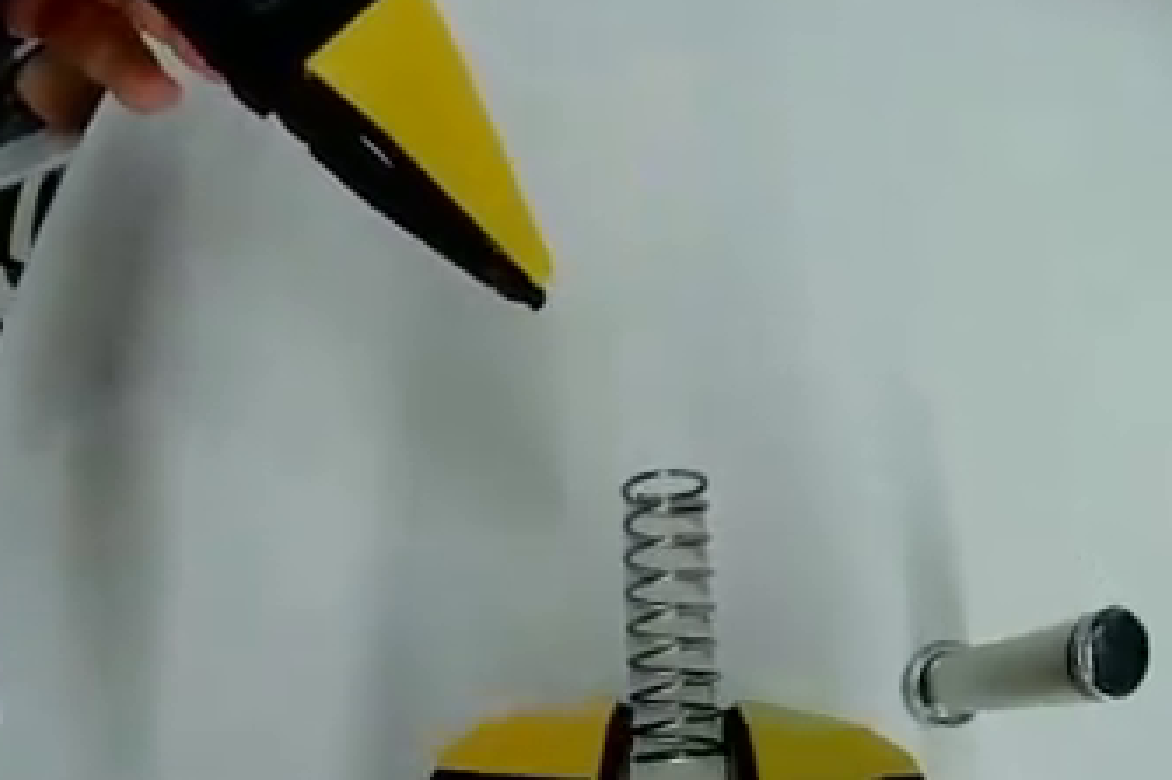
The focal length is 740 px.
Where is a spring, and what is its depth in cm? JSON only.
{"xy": [669, 540], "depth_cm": 14.2}
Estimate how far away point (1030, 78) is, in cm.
21.4
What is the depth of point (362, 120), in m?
0.088
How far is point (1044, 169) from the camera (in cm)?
19.6
